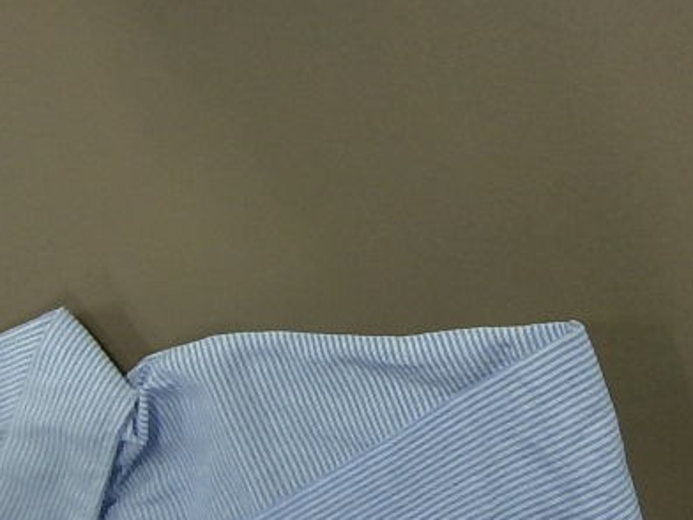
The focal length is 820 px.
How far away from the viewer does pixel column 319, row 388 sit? around 30.3 centimeters
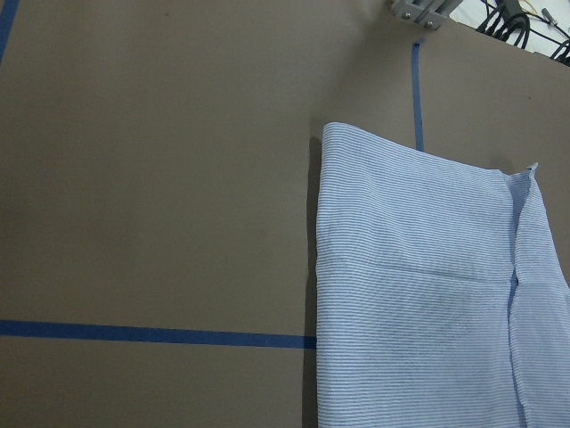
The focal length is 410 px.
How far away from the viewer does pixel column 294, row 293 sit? around 35.1 centimeters
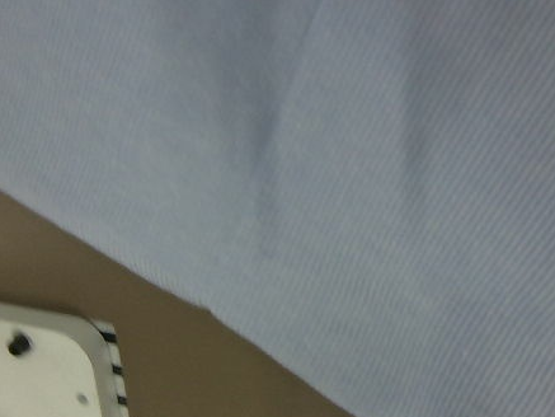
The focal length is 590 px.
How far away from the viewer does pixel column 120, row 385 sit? around 31.2 centimeters
